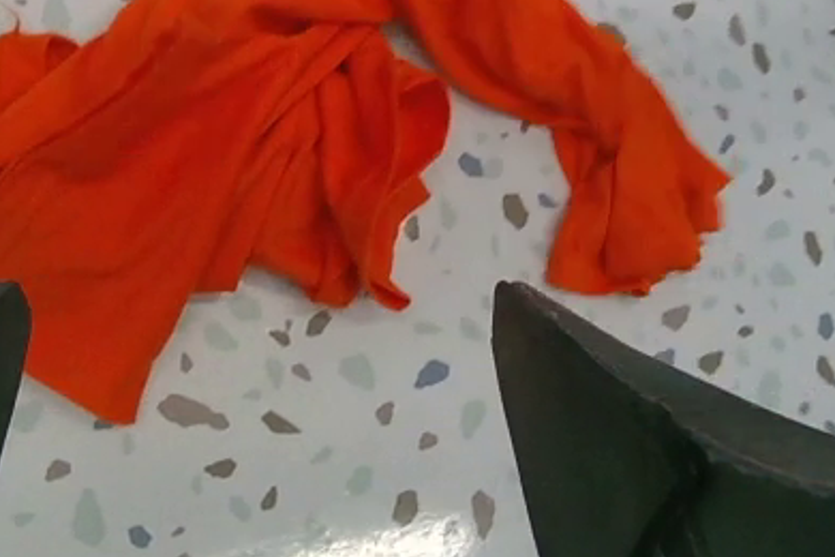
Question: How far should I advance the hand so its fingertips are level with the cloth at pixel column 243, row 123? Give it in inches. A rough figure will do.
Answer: The forward offset of the cloth at pixel column 243, row 123 from the gripper's fingertips along the approach axis is 6 in.

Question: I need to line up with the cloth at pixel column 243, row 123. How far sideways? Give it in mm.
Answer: Measured left/right from the fingertips, the cloth at pixel column 243, row 123 sits 15 mm left.

